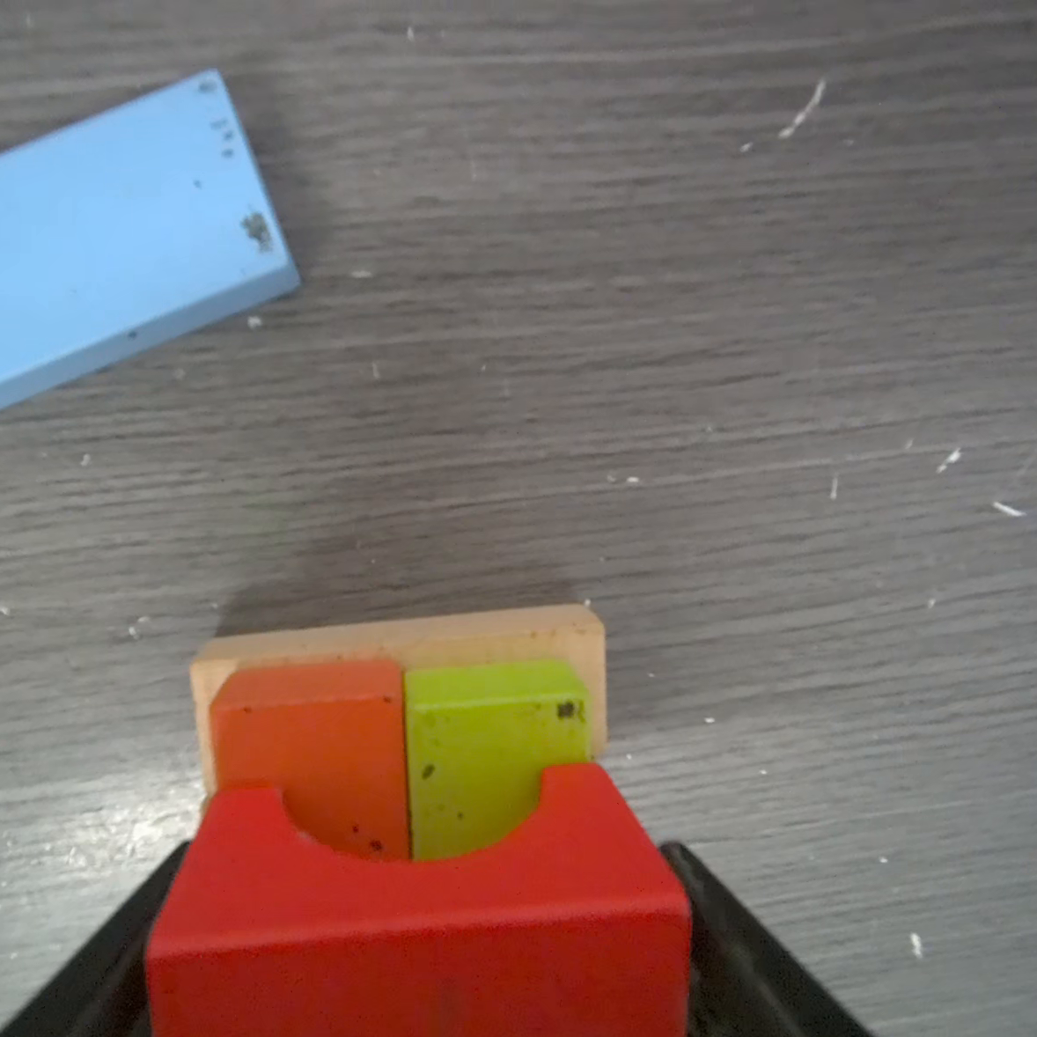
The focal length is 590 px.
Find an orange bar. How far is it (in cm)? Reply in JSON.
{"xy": [309, 724], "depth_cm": 9.0}
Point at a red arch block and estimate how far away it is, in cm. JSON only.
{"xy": [251, 974], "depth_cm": 6.3}
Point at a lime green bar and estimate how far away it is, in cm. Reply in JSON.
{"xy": [497, 720], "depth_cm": 9.2}
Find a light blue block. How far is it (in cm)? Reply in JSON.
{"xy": [56, 258], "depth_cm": 9.3}
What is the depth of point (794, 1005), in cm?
6.1
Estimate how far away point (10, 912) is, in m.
0.124
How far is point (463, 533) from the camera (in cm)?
11.7
